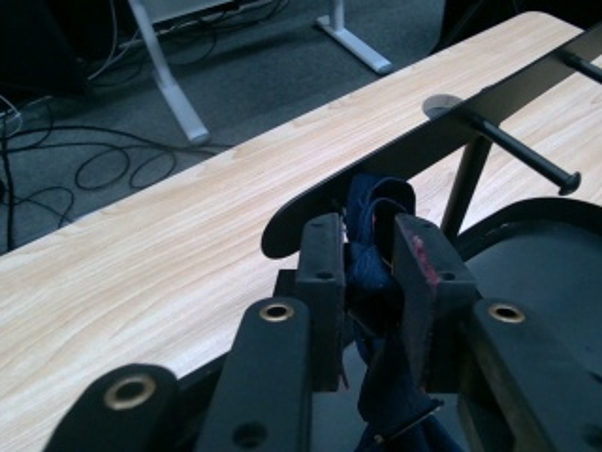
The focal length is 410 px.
### i need the depth for the point at (34, 166)
Answer in centimeters. Answer in JSON.
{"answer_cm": 138.0}

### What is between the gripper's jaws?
Dark blue fabric

### Depth to the point at (29, 307), please. Answer in centimeters. Answer in JSON.
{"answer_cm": 33.4}

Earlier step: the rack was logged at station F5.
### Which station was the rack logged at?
The rack was logged at station F5.

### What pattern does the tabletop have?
It has a light wood-grain pattern.

### Is the crossbar at pixel (456, 132) less than 11cm from the camera? Answer in JSON.
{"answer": false}

### The dark blue strap at pixel (377, 274) is how far from the camera in centimeters? Answer in JSON.
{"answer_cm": 9.5}

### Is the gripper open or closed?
Partly closed

